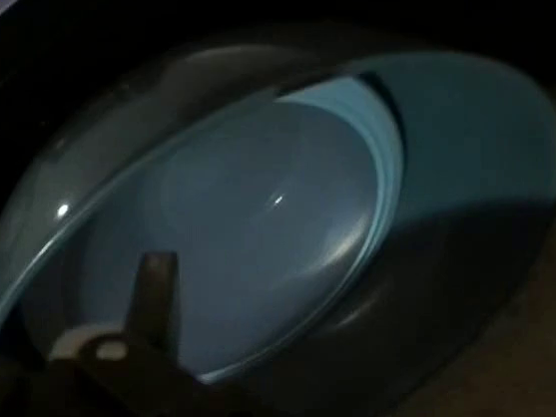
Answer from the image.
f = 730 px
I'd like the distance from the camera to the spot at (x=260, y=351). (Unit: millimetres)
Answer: About 436 mm
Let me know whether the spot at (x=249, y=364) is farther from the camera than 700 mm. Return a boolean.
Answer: False
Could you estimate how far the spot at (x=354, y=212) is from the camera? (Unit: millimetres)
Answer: About 420 mm
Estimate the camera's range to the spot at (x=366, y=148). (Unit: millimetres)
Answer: About 390 mm
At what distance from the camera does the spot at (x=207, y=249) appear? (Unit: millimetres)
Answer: About 402 mm
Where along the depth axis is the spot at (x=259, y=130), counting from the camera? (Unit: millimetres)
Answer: About 366 mm
